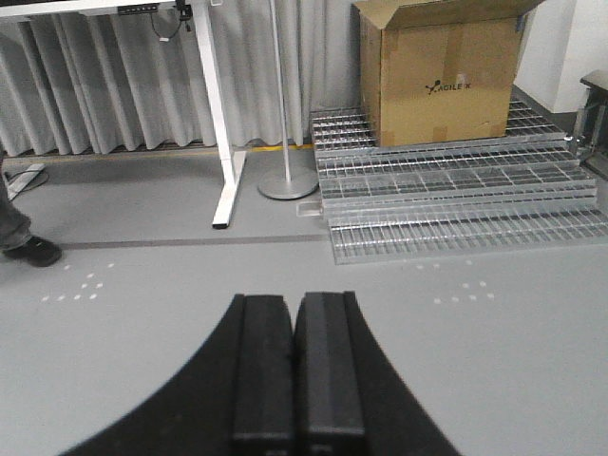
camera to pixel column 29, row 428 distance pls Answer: 1110mm
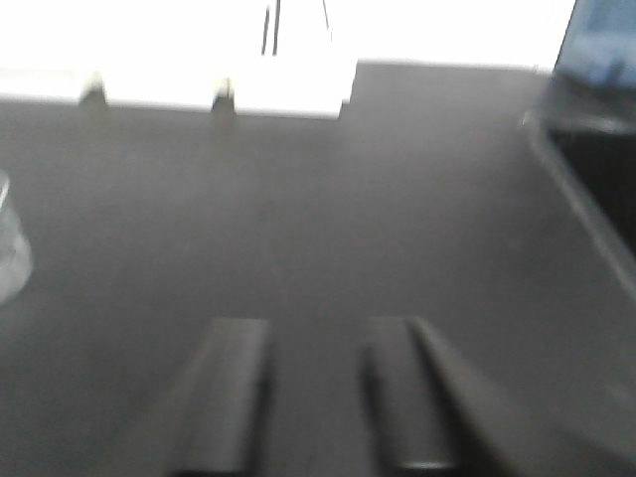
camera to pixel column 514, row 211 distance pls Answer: 477mm
